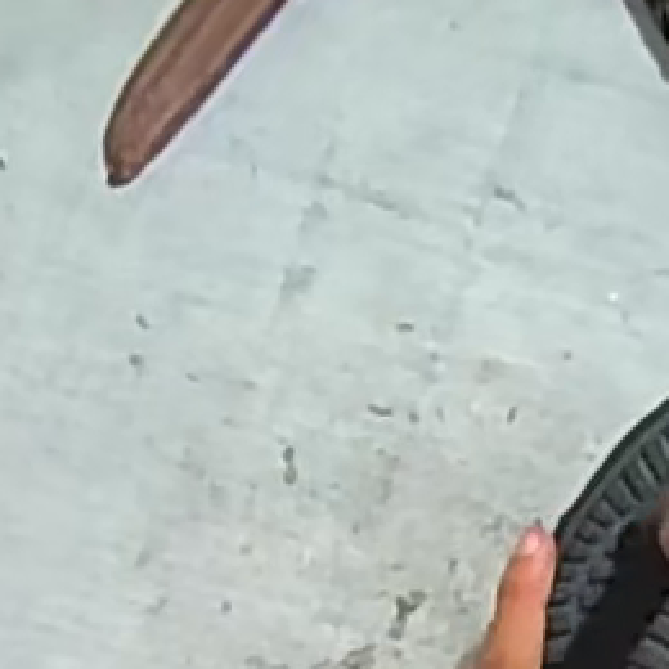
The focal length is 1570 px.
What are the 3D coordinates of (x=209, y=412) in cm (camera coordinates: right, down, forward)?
(-5.7, 3.6, 72.2)

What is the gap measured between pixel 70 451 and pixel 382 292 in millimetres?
165

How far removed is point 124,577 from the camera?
2.268ft

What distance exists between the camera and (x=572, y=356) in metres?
0.736

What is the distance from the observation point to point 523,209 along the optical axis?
0.770 m

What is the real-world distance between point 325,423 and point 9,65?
257 millimetres

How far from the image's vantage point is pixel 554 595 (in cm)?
49.7

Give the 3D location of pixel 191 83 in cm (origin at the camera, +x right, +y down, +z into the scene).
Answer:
(-7.1, -12.4, 78.1)

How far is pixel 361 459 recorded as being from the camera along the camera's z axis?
71.4 cm

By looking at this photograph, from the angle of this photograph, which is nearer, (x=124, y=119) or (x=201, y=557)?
(x=201, y=557)

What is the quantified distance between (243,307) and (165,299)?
3.8 centimetres

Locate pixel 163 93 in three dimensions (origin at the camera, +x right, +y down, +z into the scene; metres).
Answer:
(-0.084, -0.118, 0.778)

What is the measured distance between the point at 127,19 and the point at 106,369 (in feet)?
0.659

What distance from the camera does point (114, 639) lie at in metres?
0.681

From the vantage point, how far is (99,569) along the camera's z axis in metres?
0.692

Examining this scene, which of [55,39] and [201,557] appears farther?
[55,39]

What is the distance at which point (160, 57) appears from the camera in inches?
30.80

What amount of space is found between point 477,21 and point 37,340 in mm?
277

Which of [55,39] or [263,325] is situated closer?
[263,325]

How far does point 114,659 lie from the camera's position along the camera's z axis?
0.677 m

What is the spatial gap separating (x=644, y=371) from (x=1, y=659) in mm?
319
